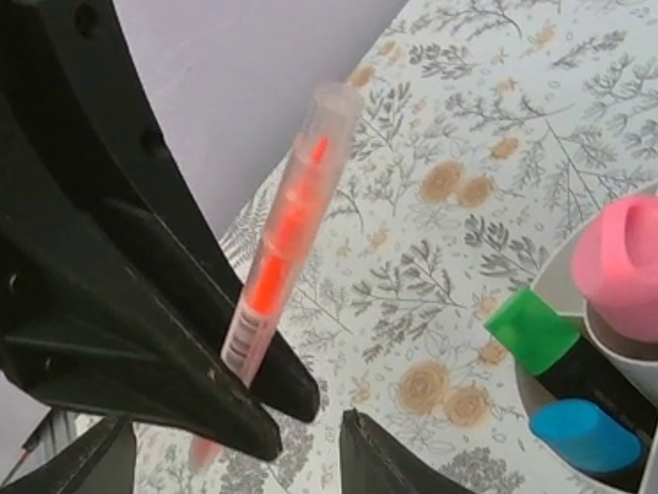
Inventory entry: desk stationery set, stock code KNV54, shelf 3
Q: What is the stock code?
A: KNV54
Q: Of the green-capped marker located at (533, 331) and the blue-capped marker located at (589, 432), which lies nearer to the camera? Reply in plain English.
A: The blue-capped marker is nearer the lens.
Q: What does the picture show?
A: A black gripper holds a translucent pen-like item with an orange core over a floral-patterned surface, next to a light round container of items with pink, green and blue tops.
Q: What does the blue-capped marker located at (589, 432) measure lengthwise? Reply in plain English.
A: It's 3.9 cm long.
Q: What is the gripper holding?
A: A translucent pen-like item with an orange core
